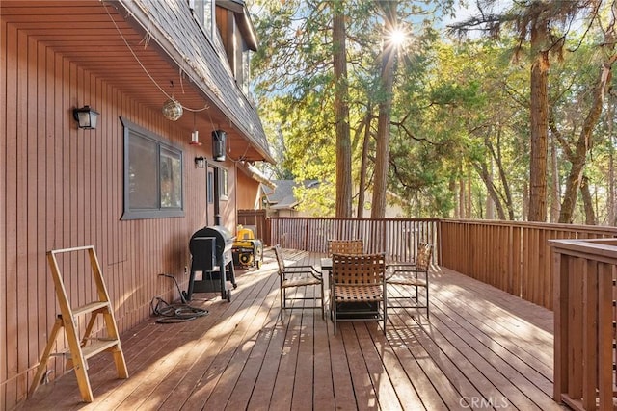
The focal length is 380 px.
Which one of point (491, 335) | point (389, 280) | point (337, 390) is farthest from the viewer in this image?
point (389, 280)

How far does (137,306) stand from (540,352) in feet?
13.9

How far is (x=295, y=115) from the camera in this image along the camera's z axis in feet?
40.1

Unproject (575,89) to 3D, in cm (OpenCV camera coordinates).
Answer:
(1044, -453, 1486)

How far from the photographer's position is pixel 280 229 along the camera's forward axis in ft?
40.0

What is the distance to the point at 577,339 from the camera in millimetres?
2439

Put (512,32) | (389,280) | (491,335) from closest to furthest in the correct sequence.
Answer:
1. (491,335)
2. (389,280)
3. (512,32)

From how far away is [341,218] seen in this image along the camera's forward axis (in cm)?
1095

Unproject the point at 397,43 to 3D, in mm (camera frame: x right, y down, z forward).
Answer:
(2451, -4451, 10430)

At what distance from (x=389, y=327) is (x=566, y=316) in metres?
1.94

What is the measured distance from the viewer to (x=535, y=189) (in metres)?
7.71

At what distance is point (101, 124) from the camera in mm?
3738

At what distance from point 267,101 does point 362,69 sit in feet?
10.9

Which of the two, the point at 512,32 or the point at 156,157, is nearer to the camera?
the point at 156,157

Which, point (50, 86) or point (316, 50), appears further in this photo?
point (316, 50)

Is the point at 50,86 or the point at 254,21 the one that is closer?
the point at 50,86

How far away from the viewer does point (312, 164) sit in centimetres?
1538

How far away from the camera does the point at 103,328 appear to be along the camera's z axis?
371cm

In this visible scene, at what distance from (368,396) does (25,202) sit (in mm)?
2798

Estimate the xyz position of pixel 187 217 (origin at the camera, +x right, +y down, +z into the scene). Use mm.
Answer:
(-2014, 193, 6316)

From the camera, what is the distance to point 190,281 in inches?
207

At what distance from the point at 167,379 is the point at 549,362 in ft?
10.3

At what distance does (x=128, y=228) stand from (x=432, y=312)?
3.79 metres
